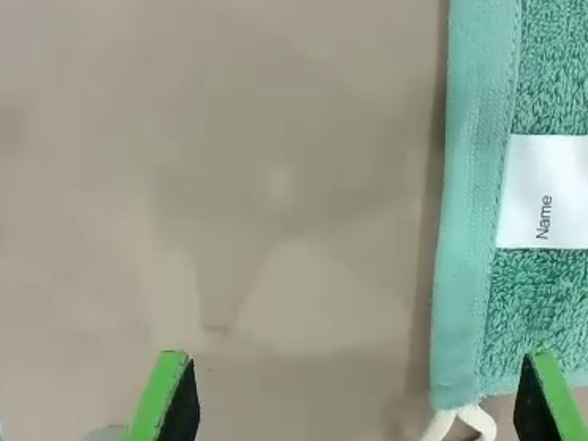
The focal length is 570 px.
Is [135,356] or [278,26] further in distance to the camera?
[135,356]

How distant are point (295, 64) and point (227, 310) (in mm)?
69

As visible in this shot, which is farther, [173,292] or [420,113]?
[173,292]

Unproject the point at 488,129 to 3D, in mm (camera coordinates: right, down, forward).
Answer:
(48, -23, 137)

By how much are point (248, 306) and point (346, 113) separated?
0.194ft

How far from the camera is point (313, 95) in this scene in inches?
5.42

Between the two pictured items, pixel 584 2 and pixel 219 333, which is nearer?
pixel 584 2

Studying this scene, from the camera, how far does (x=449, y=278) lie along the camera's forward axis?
0.151 meters

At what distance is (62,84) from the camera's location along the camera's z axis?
14.0cm

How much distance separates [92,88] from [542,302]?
13.5 cm

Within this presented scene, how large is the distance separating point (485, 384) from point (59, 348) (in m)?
0.131

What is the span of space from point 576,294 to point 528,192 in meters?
0.036

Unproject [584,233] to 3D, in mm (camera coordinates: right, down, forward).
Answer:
(79, 4, 143)

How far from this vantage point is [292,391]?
167 millimetres

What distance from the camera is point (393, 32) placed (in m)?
0.131

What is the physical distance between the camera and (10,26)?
135 mm

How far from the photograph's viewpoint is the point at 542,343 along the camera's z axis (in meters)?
0.156

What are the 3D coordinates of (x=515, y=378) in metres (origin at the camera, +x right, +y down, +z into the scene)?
(0.066, 0.049, 0.161)

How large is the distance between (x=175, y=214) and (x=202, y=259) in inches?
0.55

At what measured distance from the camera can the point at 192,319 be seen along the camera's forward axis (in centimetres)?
16.0

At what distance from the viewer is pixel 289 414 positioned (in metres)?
0.170
